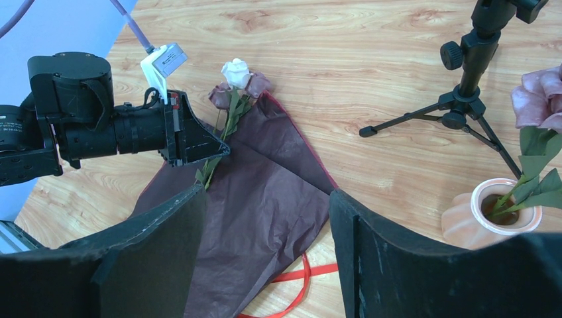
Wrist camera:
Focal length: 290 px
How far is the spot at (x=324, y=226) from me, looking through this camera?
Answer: 14.2 inches
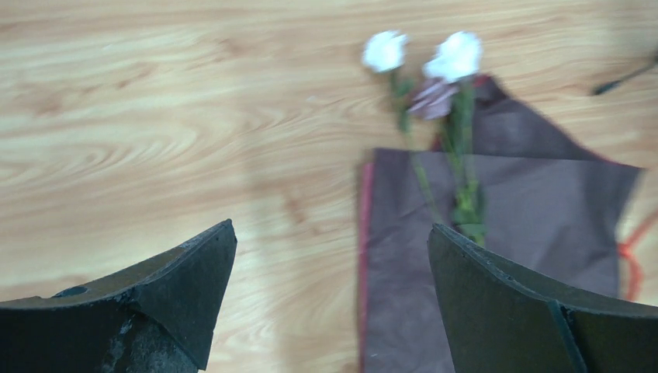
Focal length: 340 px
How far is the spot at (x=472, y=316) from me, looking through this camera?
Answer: 4.0 inches
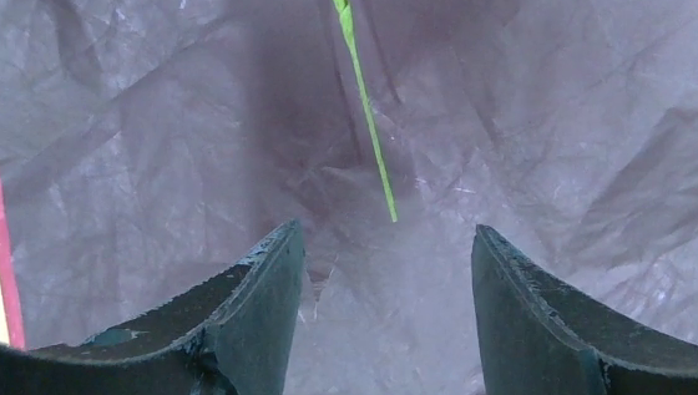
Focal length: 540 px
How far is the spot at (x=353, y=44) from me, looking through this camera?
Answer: 6.2 inches
